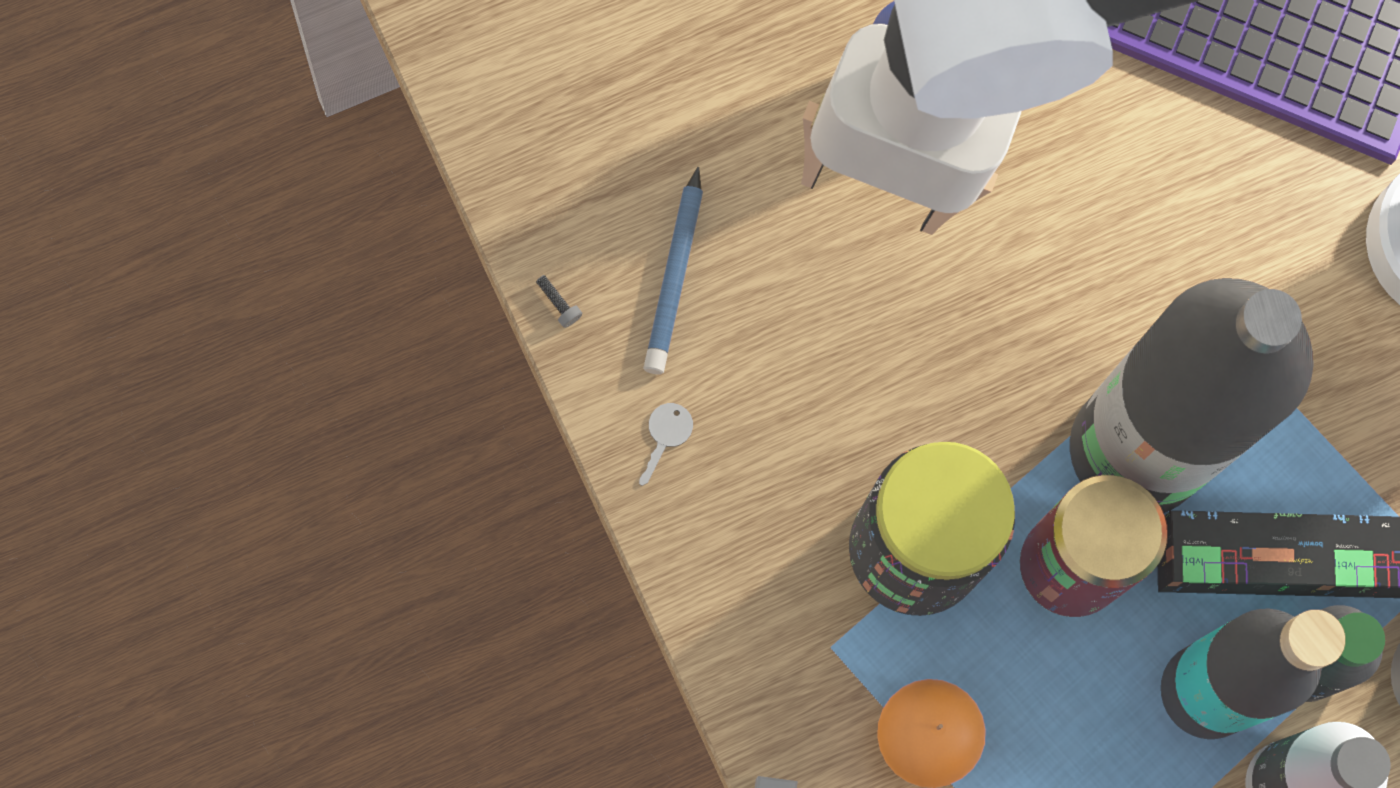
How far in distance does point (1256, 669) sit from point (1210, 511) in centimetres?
17.3

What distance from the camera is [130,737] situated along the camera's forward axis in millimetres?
2286

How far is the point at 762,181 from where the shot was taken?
5.242 ft

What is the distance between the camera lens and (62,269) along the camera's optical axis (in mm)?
2388

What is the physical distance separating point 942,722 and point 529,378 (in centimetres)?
99.7

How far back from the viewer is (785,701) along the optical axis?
59.79 inches

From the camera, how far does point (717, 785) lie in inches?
90.61

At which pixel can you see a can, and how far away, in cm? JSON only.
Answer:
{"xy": [1093, 546], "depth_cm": 142.5}

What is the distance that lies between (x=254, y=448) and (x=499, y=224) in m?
0.843

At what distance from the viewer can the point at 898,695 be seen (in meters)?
1.479

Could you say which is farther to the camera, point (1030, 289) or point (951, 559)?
point (1030, 289)

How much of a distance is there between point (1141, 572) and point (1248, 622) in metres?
0.069

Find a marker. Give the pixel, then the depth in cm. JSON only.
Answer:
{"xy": [674, 276], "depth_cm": 156.6}

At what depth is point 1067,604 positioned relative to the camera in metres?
1.498

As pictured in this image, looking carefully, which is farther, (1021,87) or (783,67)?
(783,67)

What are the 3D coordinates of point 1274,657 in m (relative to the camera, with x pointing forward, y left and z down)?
(1.338, -0.310, 0.142)

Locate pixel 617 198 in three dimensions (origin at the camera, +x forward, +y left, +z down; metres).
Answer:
(1.590, 0.053, -0.126)

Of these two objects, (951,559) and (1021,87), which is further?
(951,559)

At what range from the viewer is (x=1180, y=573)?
150.6 centimetres
